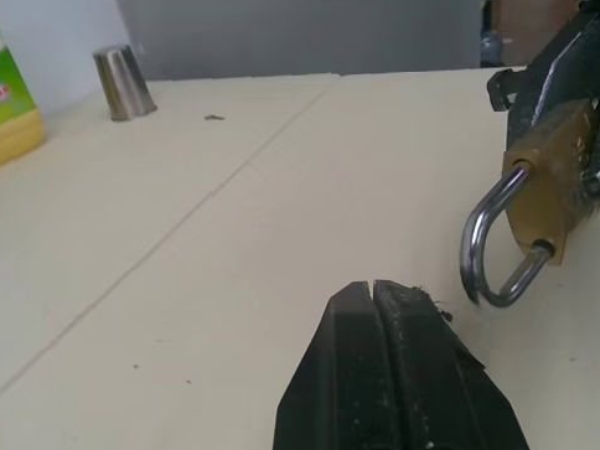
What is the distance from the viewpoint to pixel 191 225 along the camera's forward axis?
14.56 inches

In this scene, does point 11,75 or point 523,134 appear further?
point 11,75

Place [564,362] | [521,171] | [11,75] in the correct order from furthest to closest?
[11,75]
[564,362]
[521,171]

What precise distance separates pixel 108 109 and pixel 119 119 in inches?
2.56

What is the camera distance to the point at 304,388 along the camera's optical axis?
6.5 centimetres

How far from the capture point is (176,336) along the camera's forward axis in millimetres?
264

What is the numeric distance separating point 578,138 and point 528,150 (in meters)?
0.01

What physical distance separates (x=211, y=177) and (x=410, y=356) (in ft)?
1.27

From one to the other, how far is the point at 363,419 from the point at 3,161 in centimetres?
64.1

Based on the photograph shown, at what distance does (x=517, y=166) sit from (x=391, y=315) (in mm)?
47

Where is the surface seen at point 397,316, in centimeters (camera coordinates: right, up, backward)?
(1.5, -1.4, -7.5)

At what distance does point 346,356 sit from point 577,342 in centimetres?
18.2

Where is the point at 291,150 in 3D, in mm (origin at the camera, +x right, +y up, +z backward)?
(-7, 68, -459)

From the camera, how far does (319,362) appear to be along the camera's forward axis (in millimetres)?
69

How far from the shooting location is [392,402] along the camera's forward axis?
61mm

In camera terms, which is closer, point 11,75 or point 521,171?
point 521,171

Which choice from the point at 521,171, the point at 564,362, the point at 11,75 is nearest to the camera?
the point at 521,171

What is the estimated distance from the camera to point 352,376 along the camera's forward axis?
0.06 meters

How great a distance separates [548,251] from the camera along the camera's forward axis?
108 mm

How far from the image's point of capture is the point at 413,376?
0.207 feet

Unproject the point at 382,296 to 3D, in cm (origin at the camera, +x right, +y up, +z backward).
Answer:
(1.4, -1.2, -8.3)

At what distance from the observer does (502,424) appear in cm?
5.9
